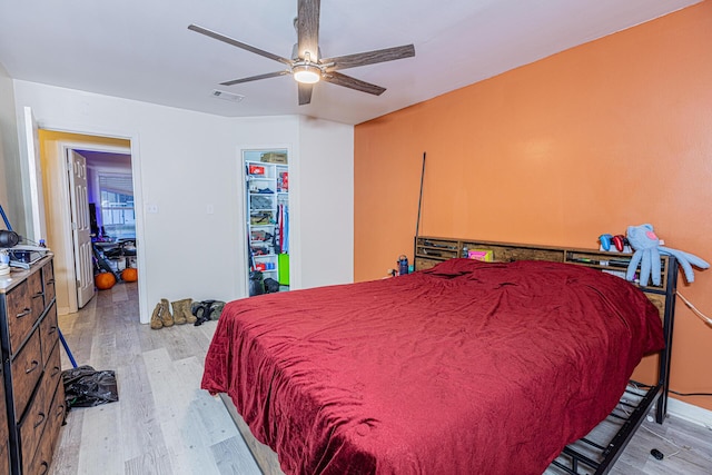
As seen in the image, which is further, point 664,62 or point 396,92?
point 396,92

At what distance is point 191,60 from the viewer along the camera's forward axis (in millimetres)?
2525

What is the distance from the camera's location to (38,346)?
1.48 metres

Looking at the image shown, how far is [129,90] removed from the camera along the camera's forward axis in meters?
3.13

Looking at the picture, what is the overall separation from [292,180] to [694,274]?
11.9 feet

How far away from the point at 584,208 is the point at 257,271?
4060 millimetres

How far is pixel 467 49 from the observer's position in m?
2.33

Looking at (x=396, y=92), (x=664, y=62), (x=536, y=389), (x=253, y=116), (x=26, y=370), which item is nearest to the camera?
(x=536, y=389)

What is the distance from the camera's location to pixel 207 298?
13.2ft

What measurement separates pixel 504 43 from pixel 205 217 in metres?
3.51

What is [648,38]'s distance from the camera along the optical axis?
2010mm

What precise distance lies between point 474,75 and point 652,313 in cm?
214

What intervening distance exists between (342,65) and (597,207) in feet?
6.43

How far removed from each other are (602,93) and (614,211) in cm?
81

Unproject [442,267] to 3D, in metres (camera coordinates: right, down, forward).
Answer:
(0.70, 0.24, 2.63)

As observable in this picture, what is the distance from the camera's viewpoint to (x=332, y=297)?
6.73ft

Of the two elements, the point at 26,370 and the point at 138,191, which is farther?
the point at 138,191

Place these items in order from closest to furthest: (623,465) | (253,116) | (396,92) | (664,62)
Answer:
(623,465) → (664,62) → (396,92) → (253,116)

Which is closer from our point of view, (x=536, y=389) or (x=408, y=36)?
(x=536, y=389)

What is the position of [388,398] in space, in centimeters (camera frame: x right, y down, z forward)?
(10, 48, 96)

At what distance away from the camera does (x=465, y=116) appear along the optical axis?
3033 millimetres

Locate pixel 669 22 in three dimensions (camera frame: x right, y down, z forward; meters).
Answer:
(1.86, -1.28, 1.93)

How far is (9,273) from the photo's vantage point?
4.29 feet
